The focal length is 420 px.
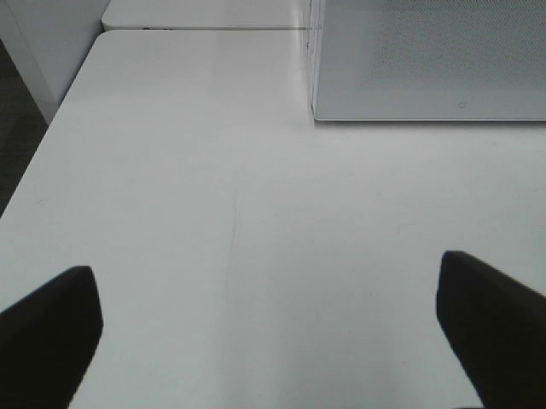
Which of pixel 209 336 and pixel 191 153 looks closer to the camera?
pixel 209 336

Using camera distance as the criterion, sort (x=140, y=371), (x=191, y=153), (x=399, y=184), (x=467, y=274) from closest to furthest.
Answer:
(x=467, y=274)
(x=140, y=371)
(x=399, y=184)
(x=191, y=153)

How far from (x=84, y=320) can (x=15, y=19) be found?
556 millimetres

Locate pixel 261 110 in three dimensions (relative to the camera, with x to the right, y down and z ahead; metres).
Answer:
(-0.014, -0.108, 0.598)

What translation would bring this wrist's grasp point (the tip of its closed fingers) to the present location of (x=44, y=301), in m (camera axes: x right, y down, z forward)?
(-0.051, -0.006, -0.025)

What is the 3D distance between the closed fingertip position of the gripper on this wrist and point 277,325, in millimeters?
273

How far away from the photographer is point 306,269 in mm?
416

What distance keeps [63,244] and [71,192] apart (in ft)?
0.246

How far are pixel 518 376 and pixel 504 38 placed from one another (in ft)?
1.529

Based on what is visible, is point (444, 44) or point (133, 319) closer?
point (133, 319)

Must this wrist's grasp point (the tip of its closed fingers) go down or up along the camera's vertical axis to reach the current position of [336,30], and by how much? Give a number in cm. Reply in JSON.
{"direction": "up", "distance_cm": 19.9}

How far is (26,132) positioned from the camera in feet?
5.924

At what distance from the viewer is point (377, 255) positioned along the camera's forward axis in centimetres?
42.5

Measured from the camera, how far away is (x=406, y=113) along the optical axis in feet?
1.770

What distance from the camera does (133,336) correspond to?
37.4 centimetres

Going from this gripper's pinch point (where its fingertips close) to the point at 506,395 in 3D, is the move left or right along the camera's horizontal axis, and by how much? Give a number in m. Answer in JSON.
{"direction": "right", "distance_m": 0.052}

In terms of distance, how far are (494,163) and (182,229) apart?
372 mm

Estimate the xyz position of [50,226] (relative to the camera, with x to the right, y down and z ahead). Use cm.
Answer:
(-24.0, 4.4, 46.2)

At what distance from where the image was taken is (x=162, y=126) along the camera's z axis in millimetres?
579

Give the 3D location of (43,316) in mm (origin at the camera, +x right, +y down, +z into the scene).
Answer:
(-50, 29, 93)

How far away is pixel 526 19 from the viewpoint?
17.42 inches

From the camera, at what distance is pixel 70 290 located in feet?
0.343

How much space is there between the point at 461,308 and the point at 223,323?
300 mm

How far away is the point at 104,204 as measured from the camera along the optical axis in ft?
1.582

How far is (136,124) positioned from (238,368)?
0.365 metres

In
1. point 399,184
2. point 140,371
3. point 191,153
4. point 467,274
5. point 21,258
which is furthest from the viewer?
point 191,153
